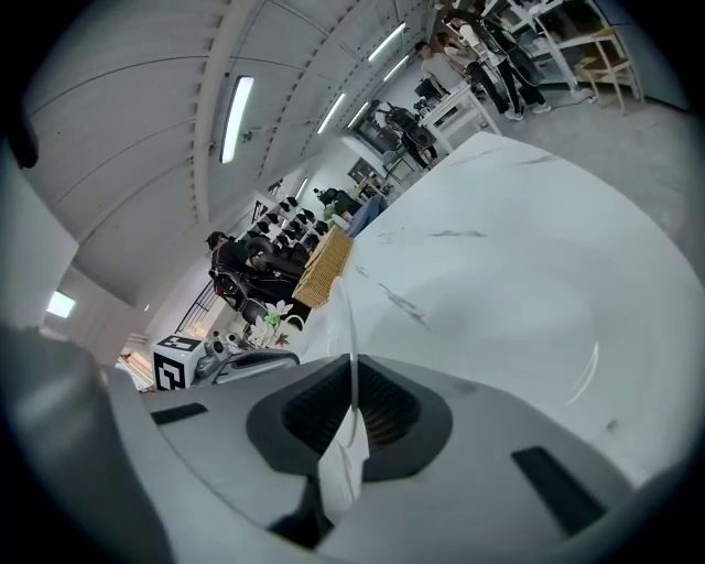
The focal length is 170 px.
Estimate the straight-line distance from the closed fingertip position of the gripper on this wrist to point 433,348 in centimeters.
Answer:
9.5

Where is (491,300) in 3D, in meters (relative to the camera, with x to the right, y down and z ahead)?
(0.122, 0.023, 0.124)

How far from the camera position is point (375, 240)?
1.520 ft

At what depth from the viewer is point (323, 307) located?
1.631 ft

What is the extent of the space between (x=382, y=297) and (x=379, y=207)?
5.063 feet

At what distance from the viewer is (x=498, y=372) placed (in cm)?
8.8

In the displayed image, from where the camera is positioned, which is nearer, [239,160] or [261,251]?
[261,251]

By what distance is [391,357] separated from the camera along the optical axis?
0.18 m

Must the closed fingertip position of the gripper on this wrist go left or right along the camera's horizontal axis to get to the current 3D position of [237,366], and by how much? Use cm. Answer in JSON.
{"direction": "left", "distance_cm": 15.1}

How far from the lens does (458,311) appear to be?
0.486 ft

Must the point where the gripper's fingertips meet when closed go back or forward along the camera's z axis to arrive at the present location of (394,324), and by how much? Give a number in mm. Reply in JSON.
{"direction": "forward", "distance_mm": 107}

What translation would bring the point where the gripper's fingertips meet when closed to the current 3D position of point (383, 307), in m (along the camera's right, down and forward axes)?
(0.051, -0.001, 0.149)

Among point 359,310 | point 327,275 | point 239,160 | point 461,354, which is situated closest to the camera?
point 461,354

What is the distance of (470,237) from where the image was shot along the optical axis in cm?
18.5

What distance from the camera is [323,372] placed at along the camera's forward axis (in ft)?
0.28

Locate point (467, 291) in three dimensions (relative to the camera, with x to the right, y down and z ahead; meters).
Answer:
(0.115, 0.017, 0.151)

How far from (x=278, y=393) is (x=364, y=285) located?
302 mm

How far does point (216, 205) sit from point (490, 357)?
4.00 meters

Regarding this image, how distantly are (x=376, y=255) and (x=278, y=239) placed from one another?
2765 millimetres

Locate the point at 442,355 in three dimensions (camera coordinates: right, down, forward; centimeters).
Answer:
(8.0, 7.5, 13.5)

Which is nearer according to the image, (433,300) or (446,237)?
(433,300)

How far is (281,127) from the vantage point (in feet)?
8.75

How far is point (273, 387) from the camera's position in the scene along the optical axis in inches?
2.54

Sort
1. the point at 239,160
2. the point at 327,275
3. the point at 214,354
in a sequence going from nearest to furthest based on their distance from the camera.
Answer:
1. the point at 214,354
2. the point at 327,275
3. the point at 239,160

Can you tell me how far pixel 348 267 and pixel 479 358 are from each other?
443mm

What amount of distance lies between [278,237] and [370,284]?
2842mm

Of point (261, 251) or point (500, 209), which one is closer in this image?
point (500, 209)
